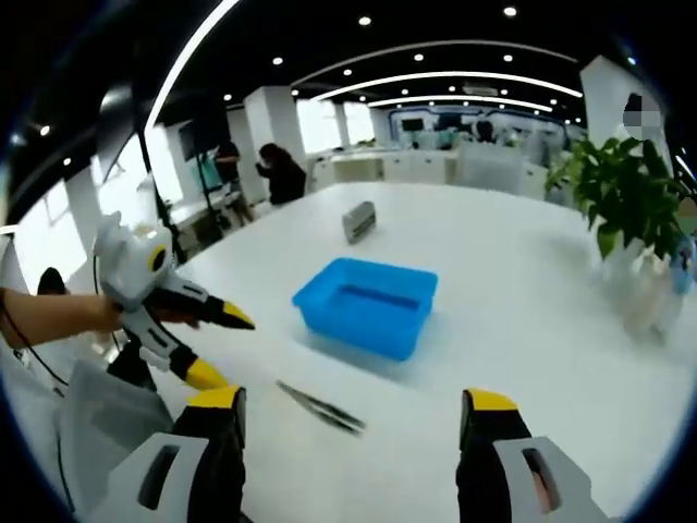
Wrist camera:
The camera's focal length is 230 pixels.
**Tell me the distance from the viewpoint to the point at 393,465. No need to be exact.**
Approx. 16cm.

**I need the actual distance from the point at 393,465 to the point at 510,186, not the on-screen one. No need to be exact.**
Approx. 165cm.

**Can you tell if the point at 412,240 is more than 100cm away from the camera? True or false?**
False.

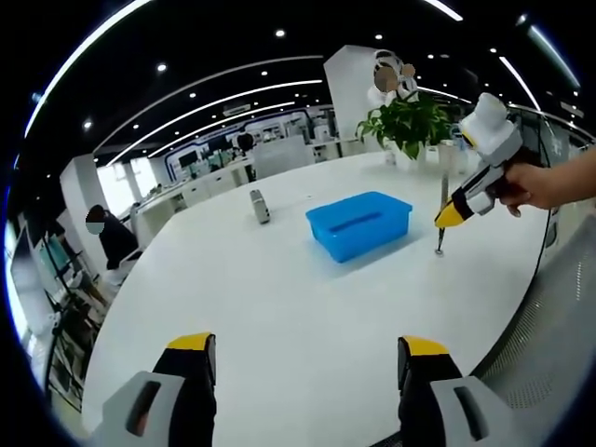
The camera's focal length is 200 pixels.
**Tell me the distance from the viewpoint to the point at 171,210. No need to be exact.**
Approx. 276cm.

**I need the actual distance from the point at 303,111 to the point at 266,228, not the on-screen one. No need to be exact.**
Approx. 545cm.

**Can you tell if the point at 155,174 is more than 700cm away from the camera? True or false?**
False.

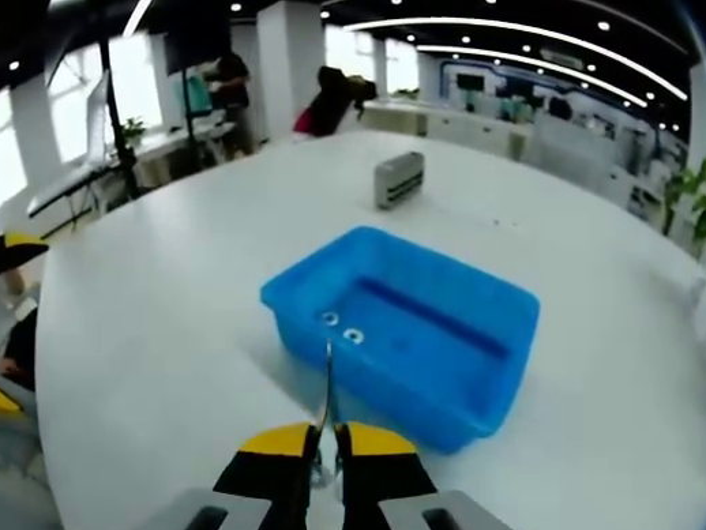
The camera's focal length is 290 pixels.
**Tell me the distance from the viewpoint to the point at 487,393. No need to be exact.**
Approx. 18cm.

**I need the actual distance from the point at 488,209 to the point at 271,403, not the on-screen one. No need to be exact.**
Approx. 45cm.

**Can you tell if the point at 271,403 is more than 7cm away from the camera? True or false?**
True.

